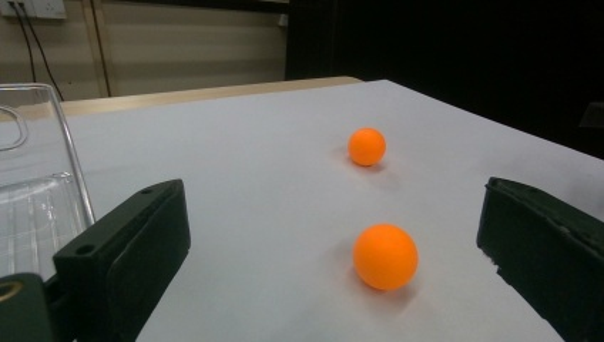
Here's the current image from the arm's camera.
Along the camera's viewing axis, the orange ball near (385, 252) is 6.9 inches out.
The orange ball near (385, 252) is roughly 1.5 inches across.
